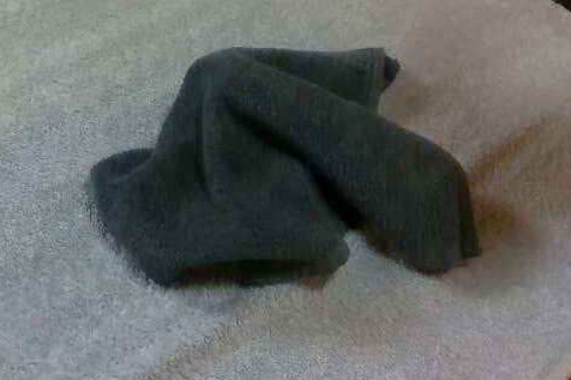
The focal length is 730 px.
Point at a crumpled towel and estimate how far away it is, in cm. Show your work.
Position in the image: (278, 166)
Opposite edges: (92, 177), (448, 153)
Apparent size = sqrt((448 - 92)^2 + (177 - 153)^2) = 357 px
Actual size: about 21.5 cm
Depth = focal length * actual size / apparent size = 730 * 21.5 / 357 = 44.0 cm
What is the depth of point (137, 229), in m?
0.433
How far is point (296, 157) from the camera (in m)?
0.452
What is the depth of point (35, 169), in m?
0.450
